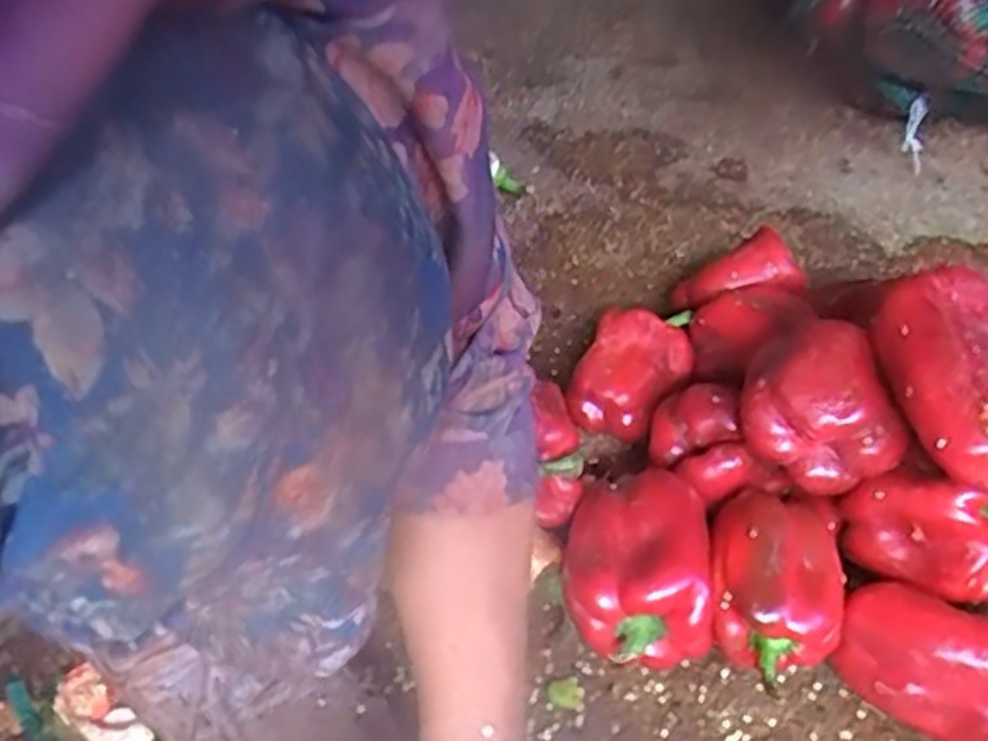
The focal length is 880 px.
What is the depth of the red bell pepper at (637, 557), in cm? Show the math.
Endpoints: (654, 468), (654, 669)
Physical size ≈ 10.6 cm
Size in pixels = 669 - 468 = 201 px
Depth = focal length × physical size / size in pixels = 880 × 10.6 / 201 = 46.4 cm
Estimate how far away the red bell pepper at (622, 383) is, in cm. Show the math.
Endpoints: (654, 312), (592, 433)
Physical size ≈ 8.6 cm
Size in pixels = √((654 - 592)² + (433 - 312)²) = 136 px
Depth = focal length × physical size / size in pixels = 880 × 8.6 / 136 = 55.6 cm
